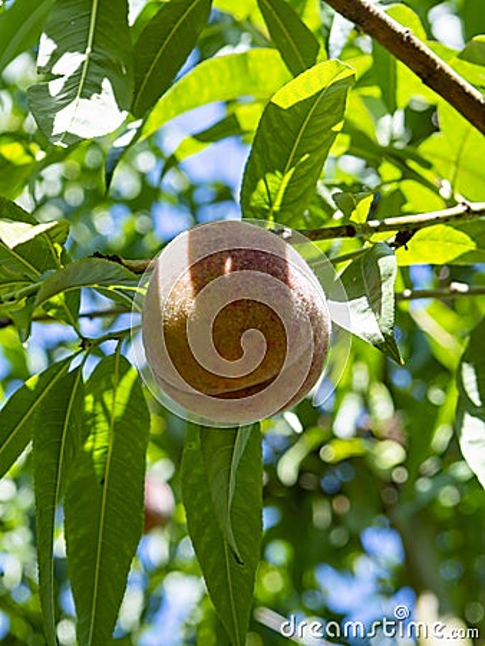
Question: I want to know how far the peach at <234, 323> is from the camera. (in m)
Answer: 0.541 meters

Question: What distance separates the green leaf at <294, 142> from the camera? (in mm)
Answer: 635 millimeters

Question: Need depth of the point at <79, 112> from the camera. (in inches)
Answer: 24.0 inches

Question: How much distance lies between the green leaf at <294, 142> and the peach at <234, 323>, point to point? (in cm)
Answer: 11.8 centimeters

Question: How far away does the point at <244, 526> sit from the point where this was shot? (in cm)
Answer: 63.8 centimeters

